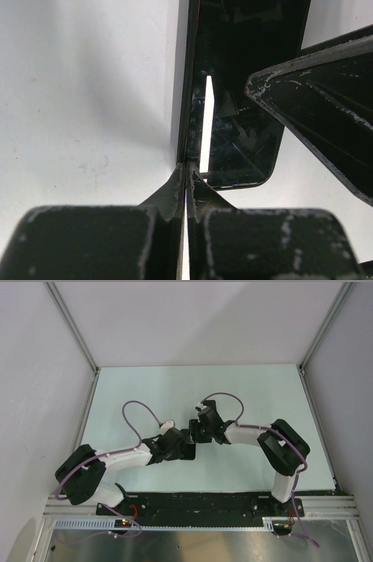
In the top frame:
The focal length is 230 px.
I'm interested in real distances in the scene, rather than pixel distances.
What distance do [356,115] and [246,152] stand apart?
82 millimetres

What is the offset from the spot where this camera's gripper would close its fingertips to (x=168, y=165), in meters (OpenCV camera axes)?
(-0.012, 0.000, 0.009)

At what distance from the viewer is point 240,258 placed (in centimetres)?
3.0

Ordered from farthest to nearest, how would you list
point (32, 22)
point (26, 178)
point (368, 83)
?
point (26, 178), point (32, 22), point (368, 83)

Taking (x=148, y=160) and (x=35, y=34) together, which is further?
(x=148, y=160)

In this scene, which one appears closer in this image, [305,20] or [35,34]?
[35,34]

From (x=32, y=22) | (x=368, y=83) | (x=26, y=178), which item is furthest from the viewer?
(x=26, y=178)

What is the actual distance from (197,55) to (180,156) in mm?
65

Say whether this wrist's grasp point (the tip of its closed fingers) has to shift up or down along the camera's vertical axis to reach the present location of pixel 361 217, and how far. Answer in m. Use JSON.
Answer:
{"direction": "down", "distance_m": 0.064}

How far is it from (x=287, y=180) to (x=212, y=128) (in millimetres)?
88

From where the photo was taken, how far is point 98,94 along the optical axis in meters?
0.130

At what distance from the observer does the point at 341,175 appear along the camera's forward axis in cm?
9.0

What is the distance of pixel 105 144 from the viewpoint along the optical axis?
0.142 meters

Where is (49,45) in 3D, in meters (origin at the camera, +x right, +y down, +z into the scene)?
(-0.072, -0.049, 0.116)

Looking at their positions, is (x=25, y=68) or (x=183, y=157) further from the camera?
(x=183, y=157)

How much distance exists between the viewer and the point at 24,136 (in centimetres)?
12.6

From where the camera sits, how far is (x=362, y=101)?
84mm

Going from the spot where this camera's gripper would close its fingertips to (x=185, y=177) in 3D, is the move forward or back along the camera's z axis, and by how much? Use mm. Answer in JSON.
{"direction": "back", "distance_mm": 34}

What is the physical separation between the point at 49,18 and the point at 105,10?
0.090 ft

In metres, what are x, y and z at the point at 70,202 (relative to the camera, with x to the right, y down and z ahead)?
(-0.077, 0.041, 0.148)

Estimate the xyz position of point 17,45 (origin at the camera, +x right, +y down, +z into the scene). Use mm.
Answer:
(-85, -47, 113)

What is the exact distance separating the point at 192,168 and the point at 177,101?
0.143 ft

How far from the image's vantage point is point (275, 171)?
182mm

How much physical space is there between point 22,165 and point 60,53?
0.223 feet

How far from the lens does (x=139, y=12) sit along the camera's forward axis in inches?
4.82

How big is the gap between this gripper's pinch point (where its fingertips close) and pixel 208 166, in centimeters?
1.9

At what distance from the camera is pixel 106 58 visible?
0.410ft
